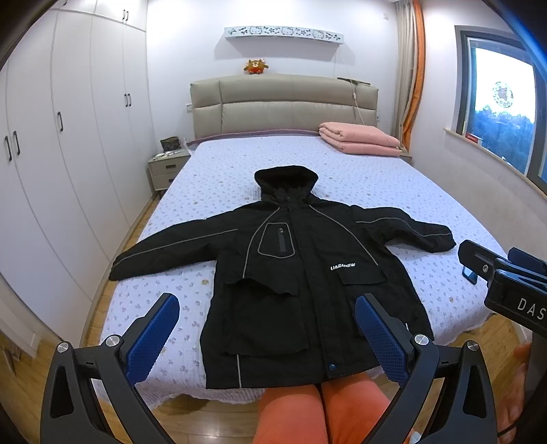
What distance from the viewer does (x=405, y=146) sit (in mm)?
1978

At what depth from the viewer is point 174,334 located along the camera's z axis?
393 millimetres

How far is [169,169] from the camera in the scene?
1.882 m

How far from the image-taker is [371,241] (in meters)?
0.601

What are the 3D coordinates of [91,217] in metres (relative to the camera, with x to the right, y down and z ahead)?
(-1.202, -0.109, 1.011)

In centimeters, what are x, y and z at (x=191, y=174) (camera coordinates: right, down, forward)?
(-45.9, -33.9, 110.7)

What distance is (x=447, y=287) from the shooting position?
1.547 feet

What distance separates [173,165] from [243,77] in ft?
3.602

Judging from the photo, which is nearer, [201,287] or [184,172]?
[201,287]

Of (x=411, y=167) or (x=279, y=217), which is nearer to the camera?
(x=279, y=217)

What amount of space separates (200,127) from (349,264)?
1799mm

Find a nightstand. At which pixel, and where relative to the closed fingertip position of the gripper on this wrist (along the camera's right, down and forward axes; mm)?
[166, 167], offset (-1075, -709, 1736)

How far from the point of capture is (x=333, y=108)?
1.722m

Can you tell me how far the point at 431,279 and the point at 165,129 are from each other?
250.8cm

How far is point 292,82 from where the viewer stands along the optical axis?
1.576 metres

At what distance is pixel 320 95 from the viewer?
1.657 metres

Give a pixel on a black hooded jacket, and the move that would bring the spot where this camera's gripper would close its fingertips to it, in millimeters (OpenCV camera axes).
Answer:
[301,273], offset (72, 65, 388)

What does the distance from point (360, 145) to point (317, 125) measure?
576 millimetres

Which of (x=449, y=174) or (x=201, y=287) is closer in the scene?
(x=201, y=287)
